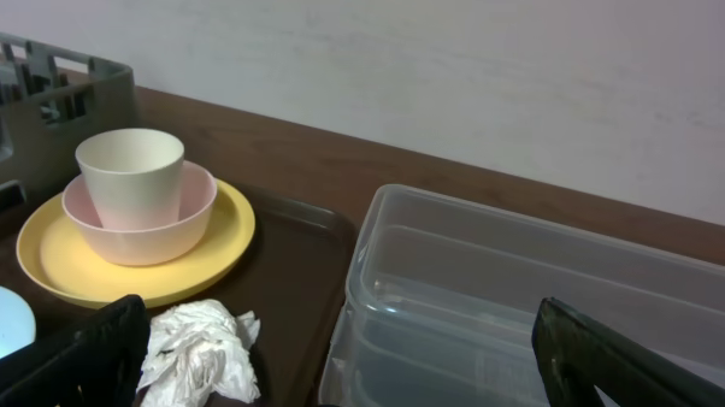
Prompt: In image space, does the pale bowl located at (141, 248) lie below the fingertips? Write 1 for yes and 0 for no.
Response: 0.

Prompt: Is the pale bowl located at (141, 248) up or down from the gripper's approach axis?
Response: You'd move down.

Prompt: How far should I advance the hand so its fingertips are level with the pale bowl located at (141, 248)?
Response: I'd say 17.6 cm.

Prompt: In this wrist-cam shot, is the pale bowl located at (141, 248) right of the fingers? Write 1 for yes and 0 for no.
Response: 0

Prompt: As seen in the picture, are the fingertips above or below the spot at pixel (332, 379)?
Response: The fingertips appear above the spot at pixel (332, 379) in the picture.

